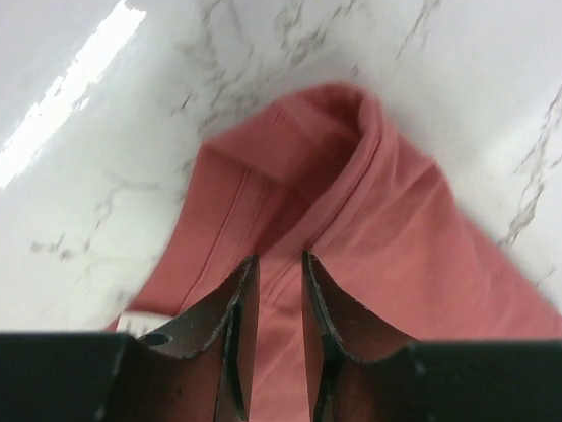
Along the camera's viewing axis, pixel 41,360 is 0.03 m out.
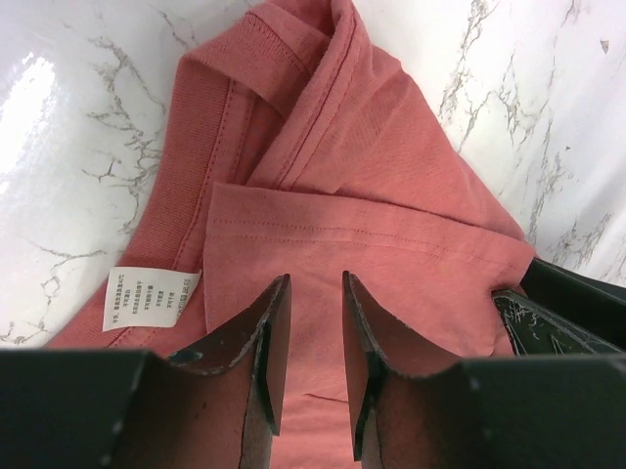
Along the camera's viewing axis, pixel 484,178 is 0.23 m out.
